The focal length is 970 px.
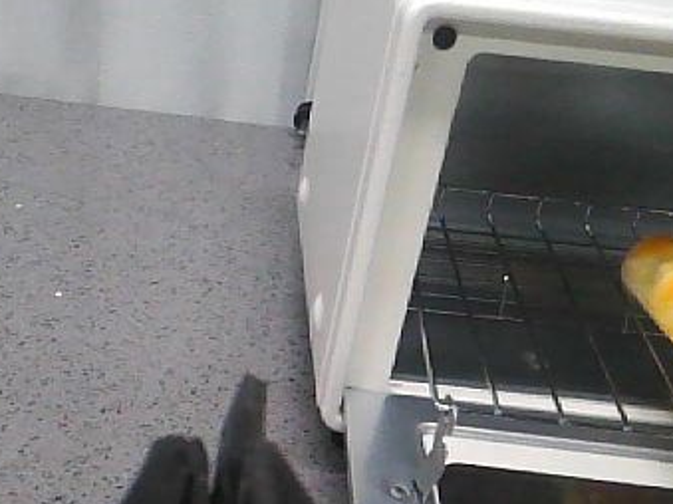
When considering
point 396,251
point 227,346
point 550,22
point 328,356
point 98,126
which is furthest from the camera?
point 98,126

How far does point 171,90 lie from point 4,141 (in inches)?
5.47

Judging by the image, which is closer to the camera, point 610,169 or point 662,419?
point 662,419

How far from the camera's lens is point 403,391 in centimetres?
39.9

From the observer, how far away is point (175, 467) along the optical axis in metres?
0.108

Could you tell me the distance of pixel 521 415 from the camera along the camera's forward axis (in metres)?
0.400

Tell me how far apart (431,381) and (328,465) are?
57 millimetres

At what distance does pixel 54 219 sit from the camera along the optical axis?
56.5 cm

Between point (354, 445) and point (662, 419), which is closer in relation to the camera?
point (354, 445)

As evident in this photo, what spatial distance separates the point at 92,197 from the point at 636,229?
31.9 centimetres

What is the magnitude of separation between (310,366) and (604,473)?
14.9 centimetres

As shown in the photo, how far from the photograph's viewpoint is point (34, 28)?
2.285ft

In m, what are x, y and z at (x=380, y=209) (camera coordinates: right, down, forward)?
(0.016, -0.015, 0.357)

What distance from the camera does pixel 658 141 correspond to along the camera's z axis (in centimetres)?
54.0

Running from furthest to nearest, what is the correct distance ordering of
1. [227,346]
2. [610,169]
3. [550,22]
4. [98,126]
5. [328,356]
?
[98,126] > [610,169] > [227,346] > [328,356] > [550,22]

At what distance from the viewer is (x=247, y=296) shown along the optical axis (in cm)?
52.4

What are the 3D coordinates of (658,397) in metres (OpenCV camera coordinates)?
(0.136, 0.063, 0.433)

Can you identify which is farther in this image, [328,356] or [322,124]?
[322,124]

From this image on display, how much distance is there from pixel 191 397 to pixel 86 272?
4.72 inches

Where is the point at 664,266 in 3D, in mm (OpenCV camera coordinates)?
(126, 6, 398)

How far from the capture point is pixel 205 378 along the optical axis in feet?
1.488

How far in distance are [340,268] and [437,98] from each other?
8.4 centimetres

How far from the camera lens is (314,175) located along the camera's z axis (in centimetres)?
50.2
